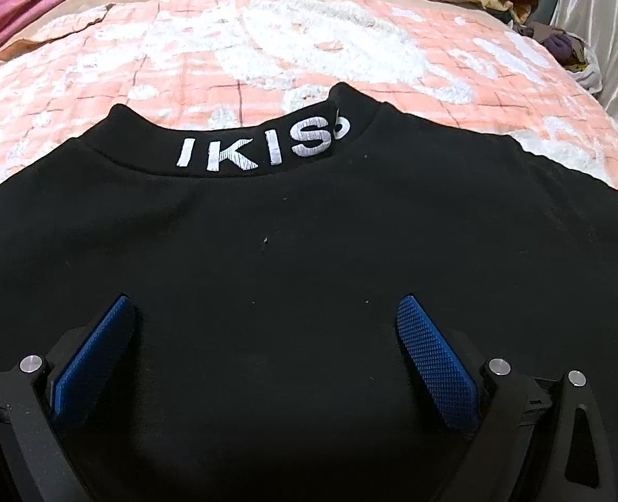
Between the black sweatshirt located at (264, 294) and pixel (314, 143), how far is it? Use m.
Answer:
Roughly 0.078 m.
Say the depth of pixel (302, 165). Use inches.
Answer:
5.8 in or so.
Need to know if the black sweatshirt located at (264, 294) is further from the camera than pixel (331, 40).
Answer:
no
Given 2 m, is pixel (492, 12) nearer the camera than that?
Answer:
yes
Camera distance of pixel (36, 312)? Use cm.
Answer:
The camera is 8.8 cm from pixel (36, 312).
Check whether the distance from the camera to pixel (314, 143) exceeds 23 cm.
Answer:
no
